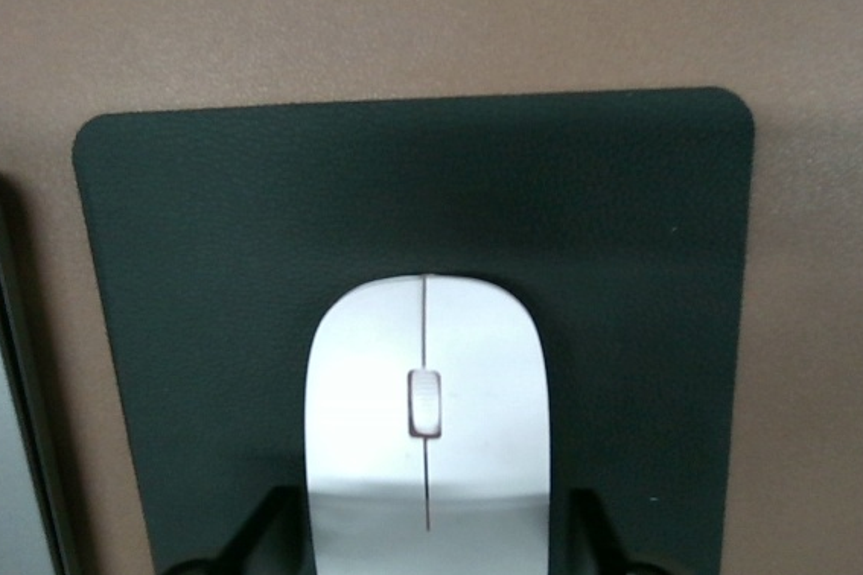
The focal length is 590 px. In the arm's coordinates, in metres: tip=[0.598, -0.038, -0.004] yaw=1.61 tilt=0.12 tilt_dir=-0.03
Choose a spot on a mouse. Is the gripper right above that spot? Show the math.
Mouse: at (426, 409)
Going straight down, the gripper lands at: (433, 532)
Offset right in the picture: about 0.002 m
Offset up in the picture: about 0.045 m
Picture right, in the arm's axes = (cos(yaw), sin(yaw)) = (cos(1.61), sin(1.61)) = (-0.039, 0.999)
Picture up, in the arm's axes = (-sin(yaw), cos(yaw)) = (-0.999, -0.039)
Move = offset right * picture right + offset up * picture up = 0.002 * (-0.039, 0.999) + 0.045 * (-0.999, -0.039) = (-0.045, 0.000) m
New position = tip + move = (0.598, -0.038) + (-0.045, 0.000) = (0.553, -0.038) m
Length of the move = sqrt((-0.045)^2 + 0.000^2) = 0.045 m
Lined up (within 0.02 m)? 0.045 >= 0.02, so no
